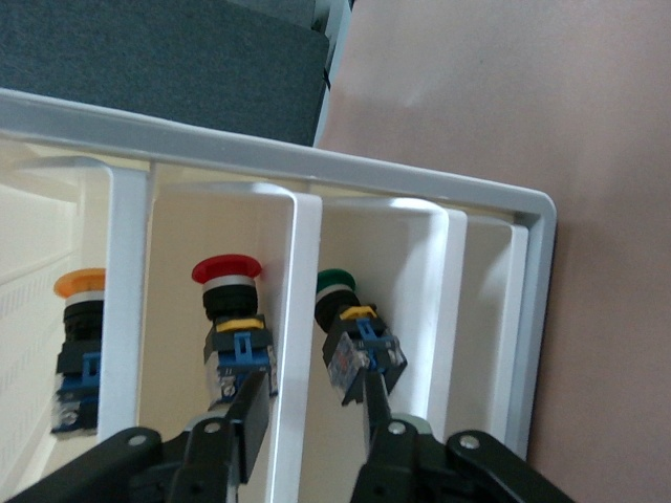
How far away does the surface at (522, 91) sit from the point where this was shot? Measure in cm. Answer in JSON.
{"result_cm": 27.0}
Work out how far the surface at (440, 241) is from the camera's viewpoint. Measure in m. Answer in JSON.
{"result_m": 0.188}
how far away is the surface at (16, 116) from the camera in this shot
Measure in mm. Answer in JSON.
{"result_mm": 125}
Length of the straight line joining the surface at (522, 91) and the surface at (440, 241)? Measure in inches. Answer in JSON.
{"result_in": 6.0}
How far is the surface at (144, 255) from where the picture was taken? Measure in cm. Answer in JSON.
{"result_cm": 14.7}
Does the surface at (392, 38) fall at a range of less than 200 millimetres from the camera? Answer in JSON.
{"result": false}
